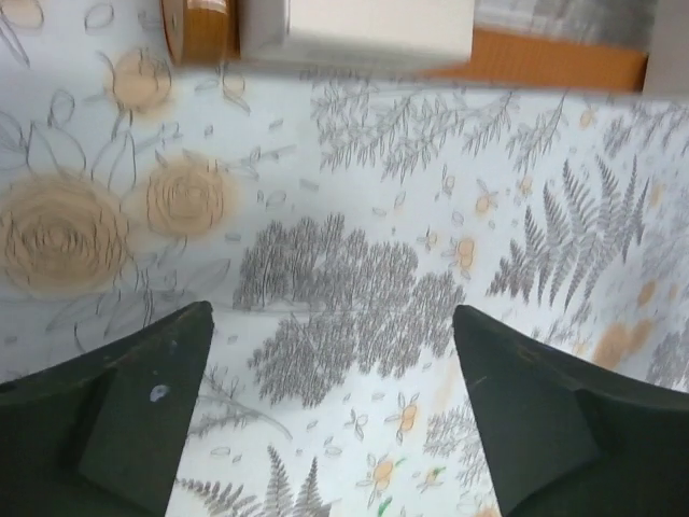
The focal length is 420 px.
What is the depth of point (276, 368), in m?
0.185
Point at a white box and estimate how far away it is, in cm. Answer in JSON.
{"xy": [362, 35], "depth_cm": 10.0}
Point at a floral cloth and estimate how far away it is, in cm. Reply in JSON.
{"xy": [336, 210], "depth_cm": 17.9}
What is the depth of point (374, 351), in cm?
20.9
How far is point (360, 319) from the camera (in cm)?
20.0
